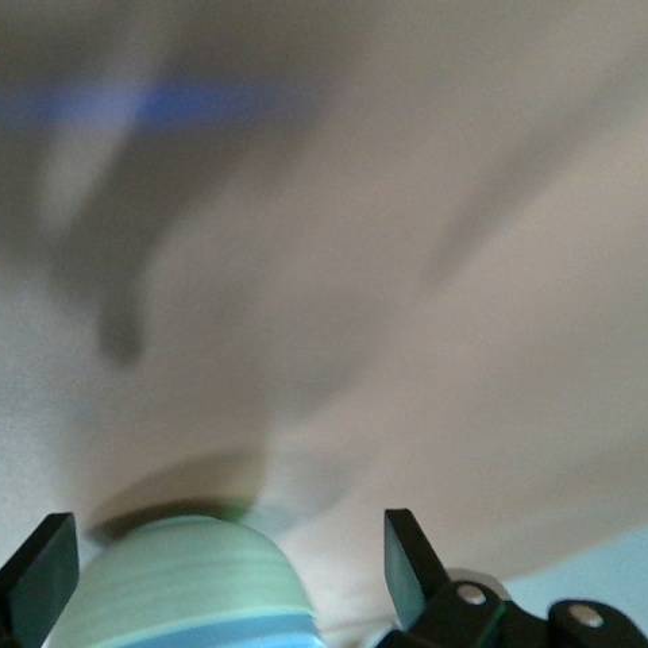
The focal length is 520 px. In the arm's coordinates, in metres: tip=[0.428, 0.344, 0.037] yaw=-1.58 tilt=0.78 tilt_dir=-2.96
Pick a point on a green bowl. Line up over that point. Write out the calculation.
Green bowl: pixel (186, 574)
Going straight down, the gripper lands at: (213, 397)
Error right in the image: about -0.024 m
Error up in the image: about -0.088 m
Image right, in the arm's axes = (cos(yaw), sin(yaw)) = (cos(-1.58), sin(-1.58)) = (-0.009, -1.000)
Image up, in the arm's axes = (-sin(yaw), cos(yaw)) = (1.000, -0.009)
Move = error right * image right + error up * image up = -0.024 * (-0.009, -1.000) + (-0.088) * (1.000, -0.009) = (-0.088, 0.025) m
Target = tip + move = (0.428, 0.344) + (-0.088, 0.025) = (0.340, 0.369) m
Distance to move = sqrt((-0.088)^2 + 0.025^2) = 0.091 m
Lined up already (within 0.02 m)? 0.091 >= 0.02, so no
